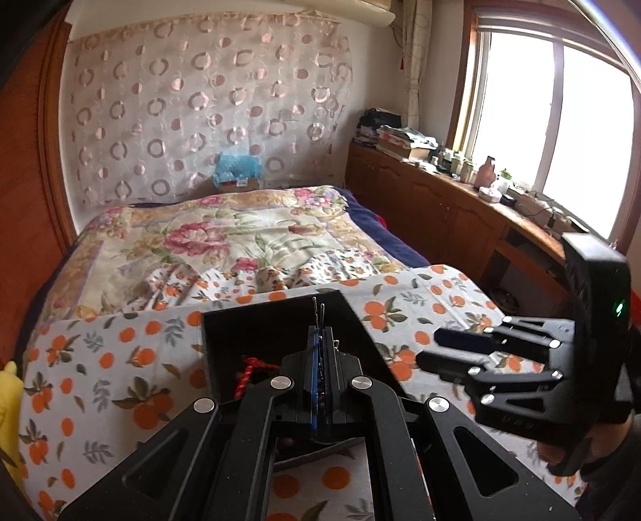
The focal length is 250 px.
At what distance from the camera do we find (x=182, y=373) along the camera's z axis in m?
0.191

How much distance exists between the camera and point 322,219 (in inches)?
44.59

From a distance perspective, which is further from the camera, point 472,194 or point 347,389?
point 472,194

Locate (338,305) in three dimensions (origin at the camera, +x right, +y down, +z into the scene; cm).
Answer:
(1.7, 3.0, 22.2)

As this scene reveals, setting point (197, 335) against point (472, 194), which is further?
point (472, 194)

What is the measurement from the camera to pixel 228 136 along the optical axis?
5.157ft

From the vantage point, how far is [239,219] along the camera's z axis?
1039 millimetres

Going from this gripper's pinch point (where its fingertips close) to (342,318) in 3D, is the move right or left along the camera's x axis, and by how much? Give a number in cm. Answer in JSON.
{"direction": "right", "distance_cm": 2.0}

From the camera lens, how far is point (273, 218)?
42.29 inches

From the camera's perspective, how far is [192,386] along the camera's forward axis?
0.600 ft

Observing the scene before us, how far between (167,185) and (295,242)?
1.355m

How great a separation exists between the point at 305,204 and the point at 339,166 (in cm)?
104.4

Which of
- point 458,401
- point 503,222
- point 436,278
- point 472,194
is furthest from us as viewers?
point 472,194

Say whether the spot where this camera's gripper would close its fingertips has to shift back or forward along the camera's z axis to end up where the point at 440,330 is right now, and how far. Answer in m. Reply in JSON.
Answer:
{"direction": "forward", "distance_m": 0.054}

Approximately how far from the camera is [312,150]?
1860mm

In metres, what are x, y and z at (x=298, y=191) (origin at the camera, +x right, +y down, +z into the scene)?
(-0.123, -0.453, 1.322)

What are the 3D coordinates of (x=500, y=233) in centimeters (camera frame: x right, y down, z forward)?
(90.7, -19.9, 98.9)

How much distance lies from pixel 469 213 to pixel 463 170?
0.448m

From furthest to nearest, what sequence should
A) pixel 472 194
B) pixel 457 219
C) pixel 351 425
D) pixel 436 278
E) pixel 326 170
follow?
pixel 326 170, pixel 457 219, pixel 472 194, pixel 436 278, pixel 351 425

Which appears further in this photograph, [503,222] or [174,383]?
[503,222]

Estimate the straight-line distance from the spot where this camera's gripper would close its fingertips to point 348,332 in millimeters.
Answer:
87

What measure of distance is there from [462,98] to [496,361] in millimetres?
1917

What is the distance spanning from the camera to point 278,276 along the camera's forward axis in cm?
68.3

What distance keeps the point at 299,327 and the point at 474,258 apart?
1286 mm

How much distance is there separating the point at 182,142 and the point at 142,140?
32.7cm

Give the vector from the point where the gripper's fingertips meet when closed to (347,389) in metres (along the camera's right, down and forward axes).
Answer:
(0.010, 0.006, -0.051)

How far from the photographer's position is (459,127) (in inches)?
55.58
